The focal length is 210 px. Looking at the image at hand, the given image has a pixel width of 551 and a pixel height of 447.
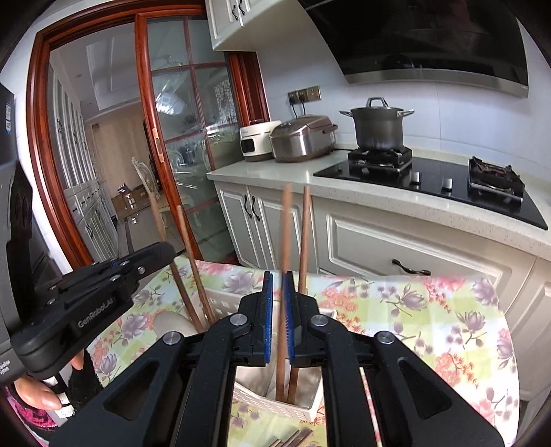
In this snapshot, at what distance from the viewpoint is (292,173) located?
812 millimetres

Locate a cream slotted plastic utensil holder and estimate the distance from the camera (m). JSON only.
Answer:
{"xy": [293, 407], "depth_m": 0.126}

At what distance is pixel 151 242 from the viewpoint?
2477 mm

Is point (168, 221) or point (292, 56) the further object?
point (168, 221)

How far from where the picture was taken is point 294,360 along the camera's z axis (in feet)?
0.213

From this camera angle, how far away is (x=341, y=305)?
0.339m

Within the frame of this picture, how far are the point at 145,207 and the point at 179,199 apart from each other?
150.71 inches

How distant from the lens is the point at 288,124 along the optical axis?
0.927 m

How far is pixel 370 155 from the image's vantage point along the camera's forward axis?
0.687 meters

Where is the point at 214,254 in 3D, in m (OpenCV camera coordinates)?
(-0.493, 0.213, 1.620)

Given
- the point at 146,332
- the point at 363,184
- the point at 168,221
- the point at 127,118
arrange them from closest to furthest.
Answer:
1. the point at 146,332
2. the point at 363,184
3. the point at 168,221
4. the point at 127,118

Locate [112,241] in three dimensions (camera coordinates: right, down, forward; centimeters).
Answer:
(-222.0, 18.7, 222.8)

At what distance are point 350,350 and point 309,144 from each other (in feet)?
3.236

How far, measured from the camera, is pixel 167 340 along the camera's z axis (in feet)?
0.209

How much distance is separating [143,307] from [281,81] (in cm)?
147.5

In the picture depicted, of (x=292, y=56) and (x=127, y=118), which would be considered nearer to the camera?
(x=292, y=56)

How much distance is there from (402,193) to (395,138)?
11.11 inches

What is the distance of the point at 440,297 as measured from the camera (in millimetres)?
286
